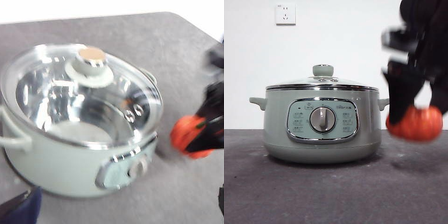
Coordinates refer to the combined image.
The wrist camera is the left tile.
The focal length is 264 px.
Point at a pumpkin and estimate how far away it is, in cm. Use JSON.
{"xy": [191, 136], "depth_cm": 46.2}
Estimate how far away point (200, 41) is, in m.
1.021
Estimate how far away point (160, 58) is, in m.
0.845
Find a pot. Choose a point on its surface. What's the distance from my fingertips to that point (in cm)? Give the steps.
Where the fingertips would meet: pixel (131, 193), depth ≈ 13.3 cm
Pot: pixel (77, 151), depth ≈ 33.4 cm
Ahead = object depth - fingertip depth = 33.4 - 13.3 = 20.1 cm
Right of the fingertips ≈ -6.8 cm
Down from the fingertips ≈ -1.2 cm
Total distance = √(ahead² + right² + down²) = √(20.1² + (-6.8)² + (-1.2)²) = 21.3 cm
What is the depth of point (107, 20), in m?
0.956
